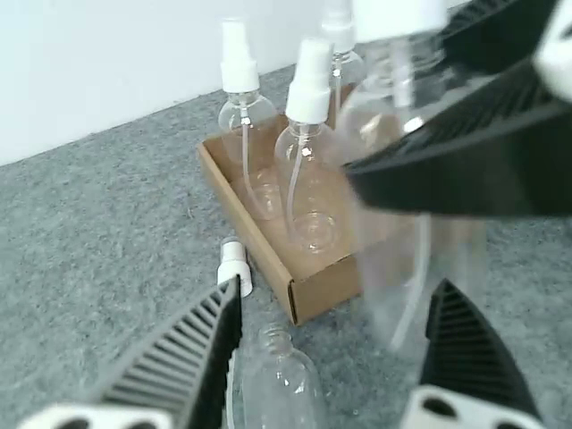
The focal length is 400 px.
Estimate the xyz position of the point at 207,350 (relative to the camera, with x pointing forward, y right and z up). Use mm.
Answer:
(92, -18, -30)

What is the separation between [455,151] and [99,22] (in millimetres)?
405

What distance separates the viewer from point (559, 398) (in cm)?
19.9

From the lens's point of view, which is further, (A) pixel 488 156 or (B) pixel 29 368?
(B) pixel 29 368

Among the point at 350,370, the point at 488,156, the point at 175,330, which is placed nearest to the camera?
the point at 488,156

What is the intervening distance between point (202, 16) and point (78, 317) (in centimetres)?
31.2

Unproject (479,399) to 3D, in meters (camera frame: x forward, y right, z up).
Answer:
(0.076, 0.036, -0.034)

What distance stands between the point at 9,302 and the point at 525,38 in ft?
1.08

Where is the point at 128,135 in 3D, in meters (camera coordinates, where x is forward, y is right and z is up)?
(0.389, -0.151, 0.080)

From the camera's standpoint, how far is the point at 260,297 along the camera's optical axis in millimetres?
252

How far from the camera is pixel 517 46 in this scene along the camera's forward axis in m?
0.12

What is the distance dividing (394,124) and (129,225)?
249mm

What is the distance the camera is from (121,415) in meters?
0.07

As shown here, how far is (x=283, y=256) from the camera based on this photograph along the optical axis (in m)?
0.27

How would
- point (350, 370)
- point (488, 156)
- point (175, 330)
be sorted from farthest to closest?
point (350, 370) → point (175, 330) → point (488, 156)

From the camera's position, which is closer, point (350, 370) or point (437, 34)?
point (437, 34)

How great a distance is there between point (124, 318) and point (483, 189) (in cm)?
24.3

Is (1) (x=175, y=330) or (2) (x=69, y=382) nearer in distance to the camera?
(1) (x=175, y=330)

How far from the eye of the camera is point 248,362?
229mm

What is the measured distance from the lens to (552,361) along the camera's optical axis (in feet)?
0.69

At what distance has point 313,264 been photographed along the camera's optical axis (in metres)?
0.27

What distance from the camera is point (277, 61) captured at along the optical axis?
1.565 ft

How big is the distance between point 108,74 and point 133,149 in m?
0.10
